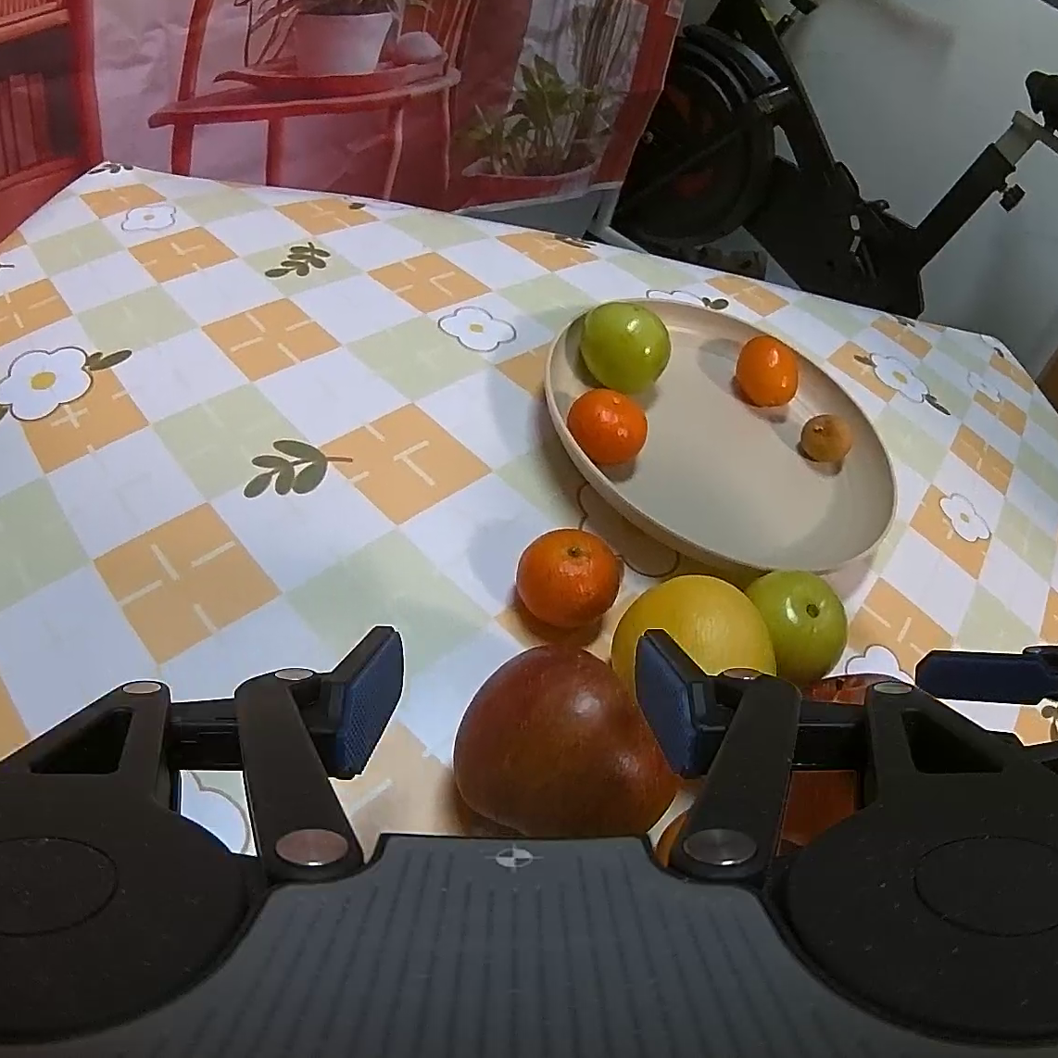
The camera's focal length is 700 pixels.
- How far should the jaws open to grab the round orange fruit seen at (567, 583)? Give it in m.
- roughly 0.04m
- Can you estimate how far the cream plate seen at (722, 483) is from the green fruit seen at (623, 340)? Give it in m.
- About 0.09m, straight-line.
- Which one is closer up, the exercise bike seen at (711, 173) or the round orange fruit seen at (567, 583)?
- Going with the round orange fruit.
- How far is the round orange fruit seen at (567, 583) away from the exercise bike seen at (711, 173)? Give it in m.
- Close to 1.30m.
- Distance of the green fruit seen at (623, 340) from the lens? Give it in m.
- It's roughly 0.34m from the lens.
